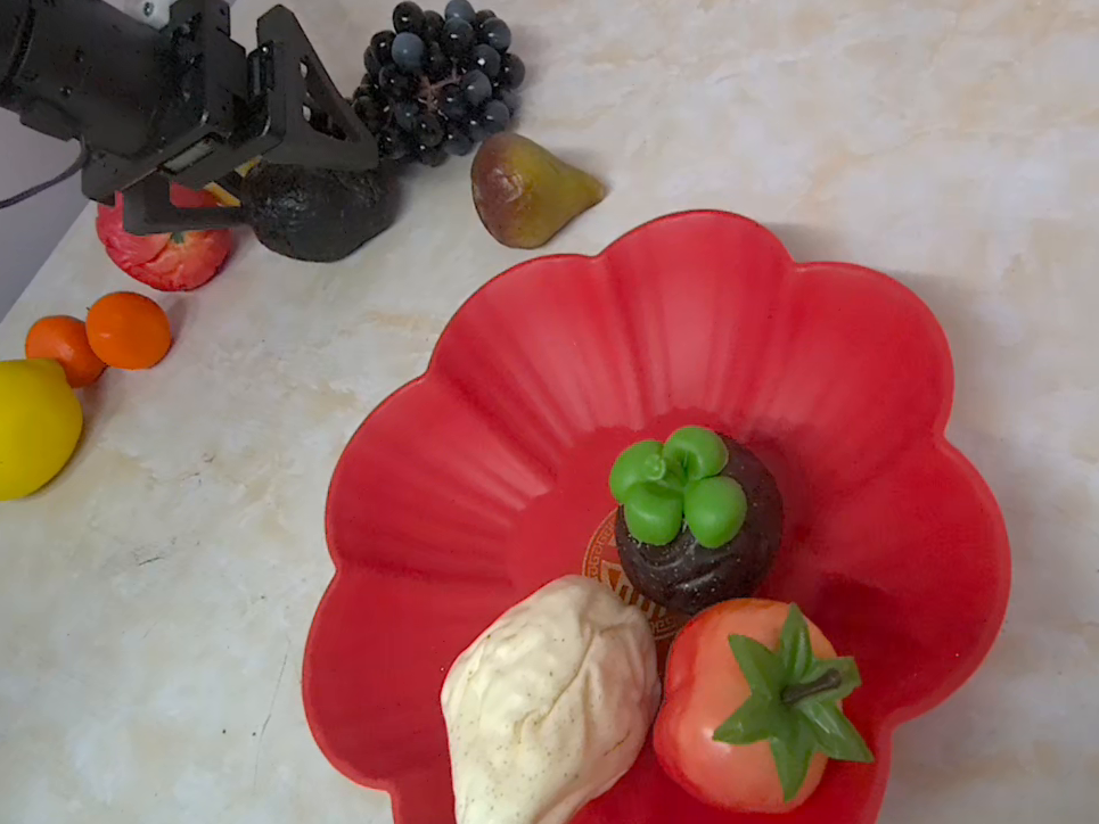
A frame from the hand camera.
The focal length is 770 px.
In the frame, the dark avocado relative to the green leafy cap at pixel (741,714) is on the left.
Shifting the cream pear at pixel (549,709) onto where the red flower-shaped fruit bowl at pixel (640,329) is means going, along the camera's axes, 1.1 inches to the right, 5.1 inches up and 4.1 inches forward.
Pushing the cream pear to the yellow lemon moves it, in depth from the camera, farther
